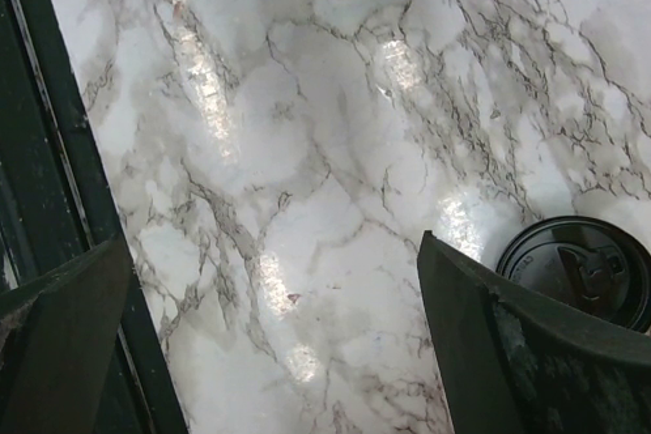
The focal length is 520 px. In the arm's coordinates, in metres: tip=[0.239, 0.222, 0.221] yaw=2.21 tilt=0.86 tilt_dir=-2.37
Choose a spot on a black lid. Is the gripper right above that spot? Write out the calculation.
Black lid: pixel (581, 260)
Where the gripper would land: (330, 206)
Offset right in the image ≈ 0.157 m
Offset up in the image ≈ -0.032 m
Image right, in the arm's axes = (cos(yaw), sin(yaw)) = (cos(2.21), sin(2.21)) = (-0.597, 0.803)
Image up, in the arm's axes = (-sin(yaw), cos(yaw)) = (-0.803, -0.597)
Move = offset right × image right + offset up × image up = 0.157 × (-0.597, 0.803) + (-0.032) × (-0.803, -0.597) = (-0.068, 0.145) m
Target = tip + move = (0.239, 0.222) + (-0.068, 0.145) = (0.171, 0.367) m
Length of the move = √((-0.068)² + 0.145²) = 0.160 m
Lined up (within 0.02 m)? 0.160 ≥ 0.02, so no
